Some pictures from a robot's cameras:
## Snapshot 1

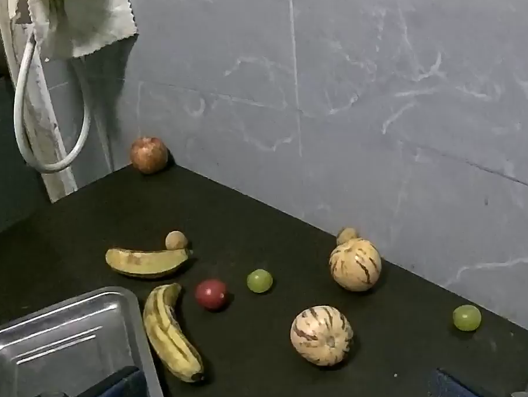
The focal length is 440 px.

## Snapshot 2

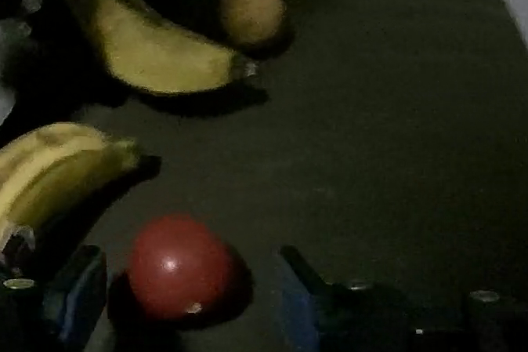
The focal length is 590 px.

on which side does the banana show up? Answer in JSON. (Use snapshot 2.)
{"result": "left"}
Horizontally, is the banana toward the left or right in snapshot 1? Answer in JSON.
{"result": "left"}
